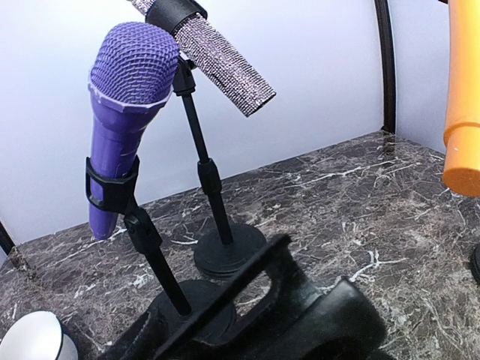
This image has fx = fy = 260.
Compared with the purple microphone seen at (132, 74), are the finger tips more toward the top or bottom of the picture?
bottom
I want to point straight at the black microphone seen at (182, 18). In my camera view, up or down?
up
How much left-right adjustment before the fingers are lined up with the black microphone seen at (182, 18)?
left: 50 mm
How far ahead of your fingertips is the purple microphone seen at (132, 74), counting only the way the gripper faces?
~54 mm
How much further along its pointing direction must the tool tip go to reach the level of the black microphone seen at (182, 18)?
~180 mm
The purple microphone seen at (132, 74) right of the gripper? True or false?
false
